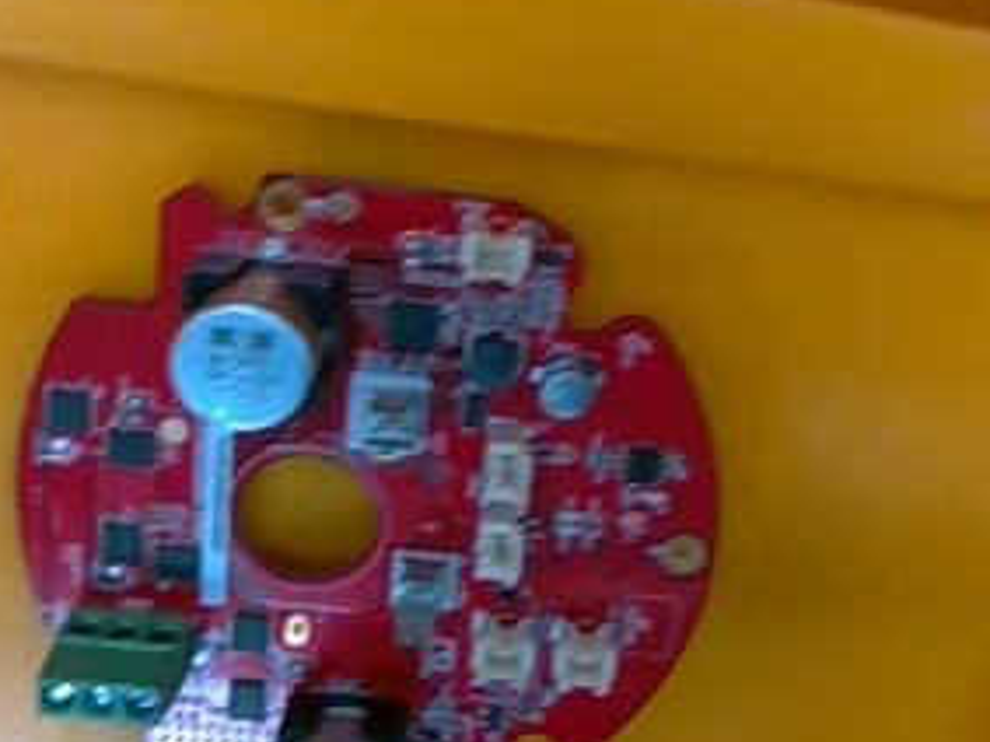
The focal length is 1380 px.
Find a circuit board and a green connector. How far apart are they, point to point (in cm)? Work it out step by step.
Circuit board: at (547, 526), depth ≈ 18.2 cm
Green connector: at (92, 666), depth ≈ 17.3 cm
Difference in the image plane ≈ 5.9 cm
Depth difference = 18.2 - 17.3 = 0.9 cm
Distance = √(difference in the image plane² + depth difference²) = √(5.9² + 0.9²) = 6.0 cm
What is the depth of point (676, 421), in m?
0.179
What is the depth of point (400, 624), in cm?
18.2
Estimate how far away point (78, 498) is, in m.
0.177
